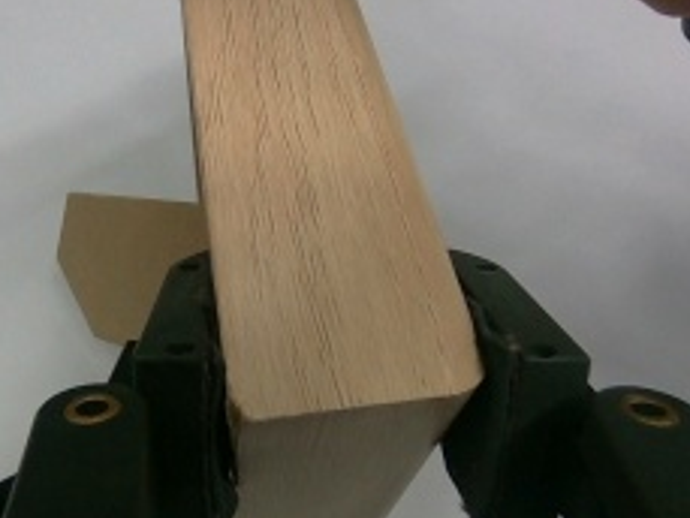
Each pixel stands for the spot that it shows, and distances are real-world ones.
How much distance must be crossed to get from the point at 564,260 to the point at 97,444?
197 mm

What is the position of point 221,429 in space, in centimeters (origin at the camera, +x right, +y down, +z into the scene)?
(-1.5, 2.1, 7.7)

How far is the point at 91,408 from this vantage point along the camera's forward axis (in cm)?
6.9

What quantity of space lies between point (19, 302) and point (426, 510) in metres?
0.137

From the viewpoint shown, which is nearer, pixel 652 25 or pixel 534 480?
pixel 534 480

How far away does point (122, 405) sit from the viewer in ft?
0.228

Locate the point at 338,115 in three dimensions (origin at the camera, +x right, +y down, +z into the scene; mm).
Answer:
(-1, -20, 94)

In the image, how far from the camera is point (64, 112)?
245 mm

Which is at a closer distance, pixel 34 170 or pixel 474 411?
pixel 474 411

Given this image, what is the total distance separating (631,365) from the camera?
0.211 meters

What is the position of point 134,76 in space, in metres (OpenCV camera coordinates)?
(-0.087, -0.075, 0.262)

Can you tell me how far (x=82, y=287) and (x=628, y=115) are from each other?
0.224 m

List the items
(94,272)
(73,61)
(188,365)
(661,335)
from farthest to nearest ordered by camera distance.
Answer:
(73,61) > (661,335) > (94,272) > (188,365)

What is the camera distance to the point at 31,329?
0.192m

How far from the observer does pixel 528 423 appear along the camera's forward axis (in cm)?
7.7

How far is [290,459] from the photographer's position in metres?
0.079

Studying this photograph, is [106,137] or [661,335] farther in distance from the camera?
[106,137]

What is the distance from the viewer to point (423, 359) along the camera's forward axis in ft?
0.248

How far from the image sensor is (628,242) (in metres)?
0.241

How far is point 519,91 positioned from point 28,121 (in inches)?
7.80

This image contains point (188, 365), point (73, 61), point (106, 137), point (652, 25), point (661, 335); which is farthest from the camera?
point (652, 25)

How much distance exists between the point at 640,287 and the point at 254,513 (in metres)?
0.179

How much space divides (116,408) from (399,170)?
4.8 cm
